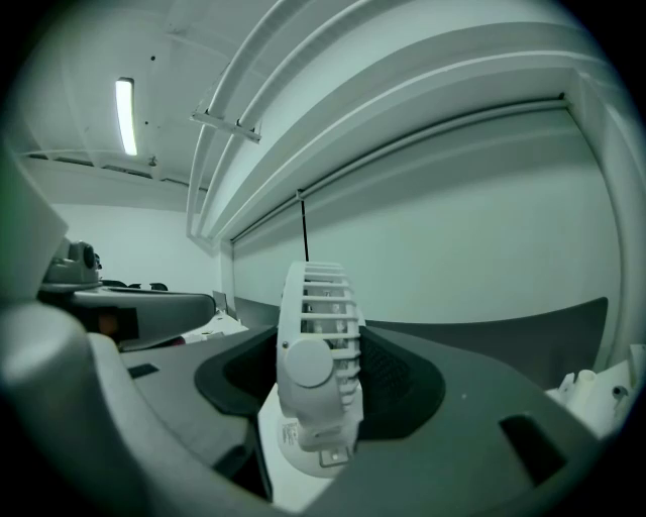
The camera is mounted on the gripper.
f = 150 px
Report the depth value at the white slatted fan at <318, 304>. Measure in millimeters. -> 89 millimeters
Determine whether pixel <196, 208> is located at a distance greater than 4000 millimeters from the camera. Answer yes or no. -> no
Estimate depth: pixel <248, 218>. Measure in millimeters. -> 1520 millimeters
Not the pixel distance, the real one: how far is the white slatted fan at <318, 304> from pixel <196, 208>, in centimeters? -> 363.5 centimeters
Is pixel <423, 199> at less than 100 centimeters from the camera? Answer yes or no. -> yes
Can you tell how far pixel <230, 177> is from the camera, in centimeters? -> 147.6 centimeters
